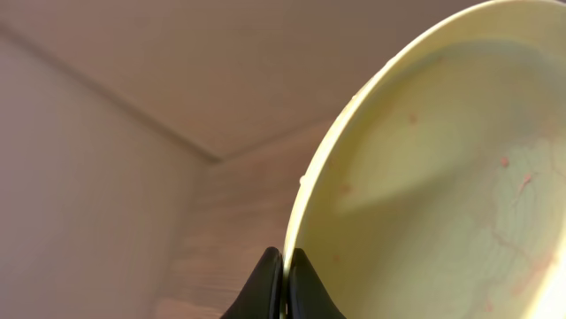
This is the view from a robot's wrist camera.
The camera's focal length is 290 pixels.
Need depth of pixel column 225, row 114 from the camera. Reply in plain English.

From the look of it, pixel column 225, row 114 is 25.8 inches from the camera.

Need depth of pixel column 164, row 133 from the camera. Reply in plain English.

From the look of it, pixel column 164, row 133 is 31.8 inches from the camera.

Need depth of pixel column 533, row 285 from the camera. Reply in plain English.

From the look of it, pixel column 533, row 285 is 5.7 inches from the camera.

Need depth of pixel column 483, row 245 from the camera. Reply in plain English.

From the look of it, pixel column 483, row 245 is 5.2 inches from the camera.

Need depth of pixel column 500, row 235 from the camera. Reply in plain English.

From the look of it, pixel column 500, row 235 is 5.4 inches from the camera.

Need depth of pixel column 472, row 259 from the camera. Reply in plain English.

From the look of it, pixel column 472, row 259 is 5.2 inches from the camera.

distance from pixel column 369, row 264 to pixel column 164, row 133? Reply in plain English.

Taking depth into account, pixel column 369, row 264 and pixel column 164, row 133 are 31.5 inches apart.

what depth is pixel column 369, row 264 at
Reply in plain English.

The z-distance from the camera to pixel column 369, row 264 is 4.3 inches.

